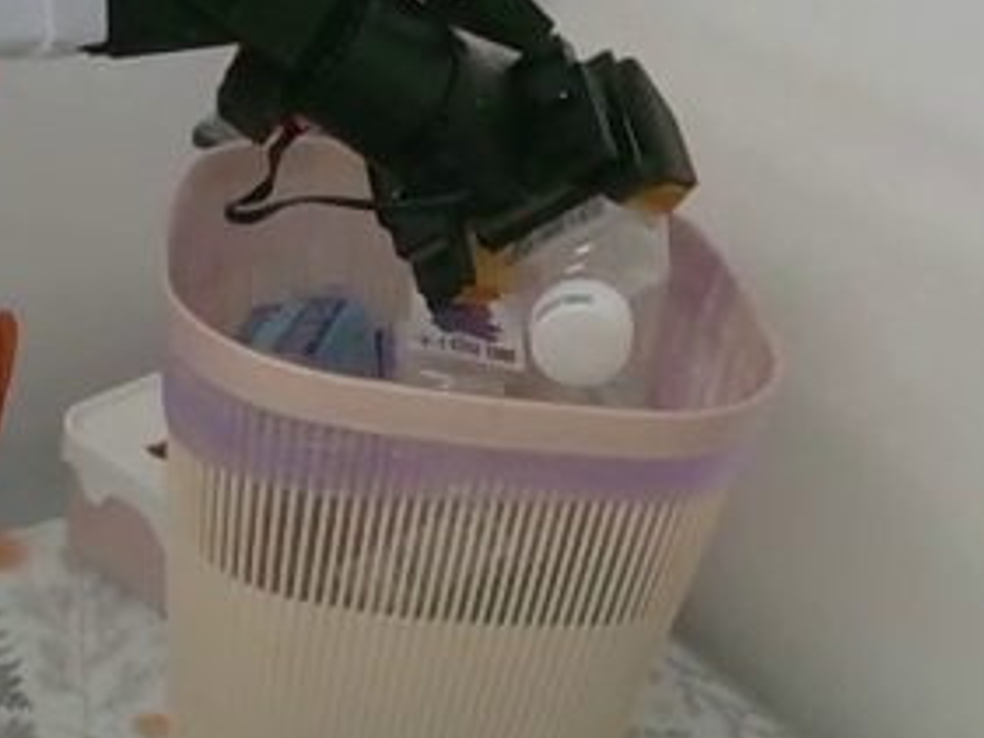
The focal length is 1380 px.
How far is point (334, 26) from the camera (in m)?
0.43
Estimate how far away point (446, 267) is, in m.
0.54
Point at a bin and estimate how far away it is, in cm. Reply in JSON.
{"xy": [425, 589], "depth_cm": 52.1}
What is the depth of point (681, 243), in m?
0.65
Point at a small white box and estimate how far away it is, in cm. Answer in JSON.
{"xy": [113, 431], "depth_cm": 81.2}
